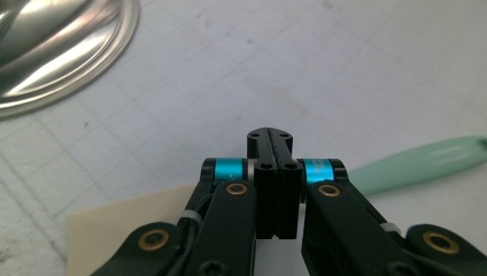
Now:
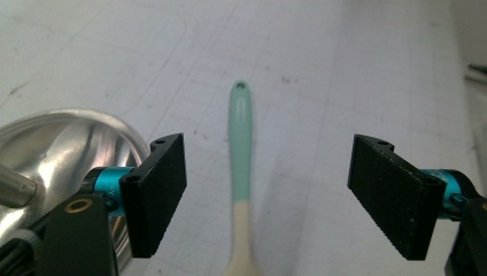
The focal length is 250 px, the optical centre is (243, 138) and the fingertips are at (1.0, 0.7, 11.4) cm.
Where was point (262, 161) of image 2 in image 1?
[256, 68]
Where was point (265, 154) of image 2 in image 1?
[265, 63]
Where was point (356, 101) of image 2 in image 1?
[406, 53]
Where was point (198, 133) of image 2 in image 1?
[200, 18]
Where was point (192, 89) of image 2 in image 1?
out of view
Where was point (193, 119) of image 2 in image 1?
[203, 3]
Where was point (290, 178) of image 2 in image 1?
[281, 96]
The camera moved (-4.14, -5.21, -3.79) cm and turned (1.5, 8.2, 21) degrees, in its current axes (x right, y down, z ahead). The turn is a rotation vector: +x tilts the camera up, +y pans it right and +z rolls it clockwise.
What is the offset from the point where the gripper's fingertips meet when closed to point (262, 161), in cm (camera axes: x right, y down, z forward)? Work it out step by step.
Match in image 1: (256, 68)
Lens distortion: small
Corrected for the turn = (256, 68) rotated by (-1.5, -8.2, -21) degrees = (196, 81)
Parallax in y = 81 - 161 = -80 px
Pixels from centre = 81 - 138 = -57 px
Depth = (focal length · move down - pixels from centre · move ahead) / parallax = (250 · (-5.21) - (-57) · (-3.79)) / (-80) = (-1302.5 - 216.03) / (-80) = -1518.53 / (-80) = 19.0 cm
Right of the camera = (x - centre x) · depth / focal length = (262 - 243) · 19.0 / 250 = 1.4 cm
Down from the camera = (y - centre y) · depth / focal length = (161 - 138) · 19.0 / 250 = 1.7 cm
Offset = (right, down, depth) - fingertips = (1.4, 1.7, 19.0) - (1.0, 0.7, 11.4) = (0.4, 1.0, 7.6) cm
Between the fingers? no
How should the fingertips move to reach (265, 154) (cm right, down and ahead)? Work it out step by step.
Match in image 1: (265, 63)
Lens distortion: small
Corrected for the turn = (265, 63) rotated by (-1.5, -8.2, -21) degrees = (203, 73)
Parallax in y = 73 - 154 = -81 px
Pixels from centre = 73 - 138 = -65 px
Depth = (focal length · move down - pixels from centre · move ahead) / parallax = (250 · (-5.21) - (-65) · (-3.79)) / (-81) = (-1302.5 - 246.35) / (-81) = -1548.85 / (-81) = 19.1 cm
Right of the camera = (x - centre x) · depth / focal length = (265 - 243) · 19.1 / 250 = 1.7 cm
Down from the camera = (y - centre y) · depth / focal length = (154 - 138) · 19.1 / 250 = 1.2 cm
Offset = (right, down, depth) - fingertips = (1.7, 1.2, 19.1) - (1.0, 0.7, 11.4) = (0.7, 0.5, 7.7) cm
Between the fingers? no
